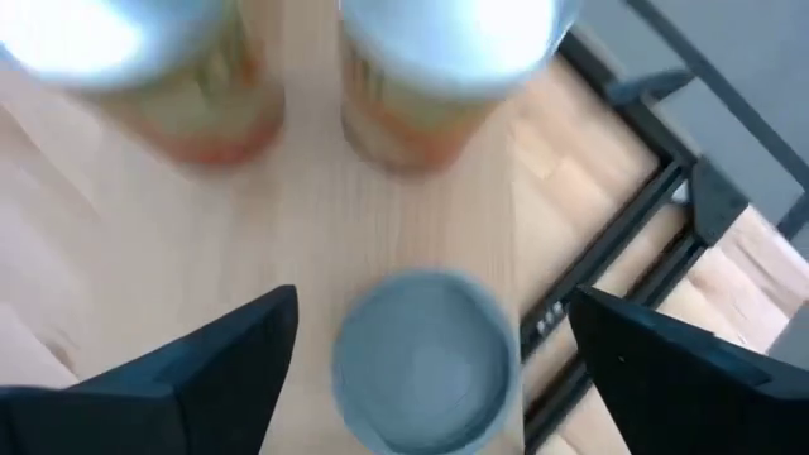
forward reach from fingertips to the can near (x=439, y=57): 19 mm.
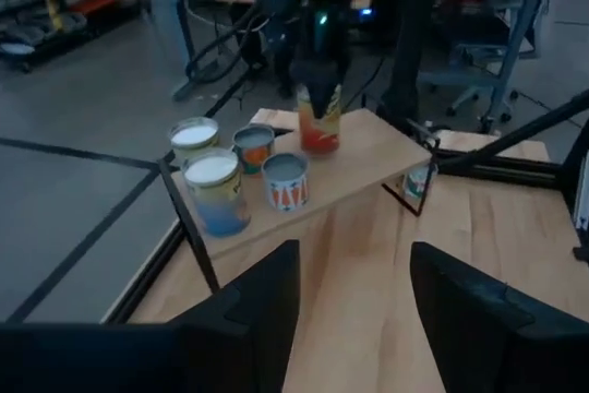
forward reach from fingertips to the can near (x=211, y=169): 315 mm.
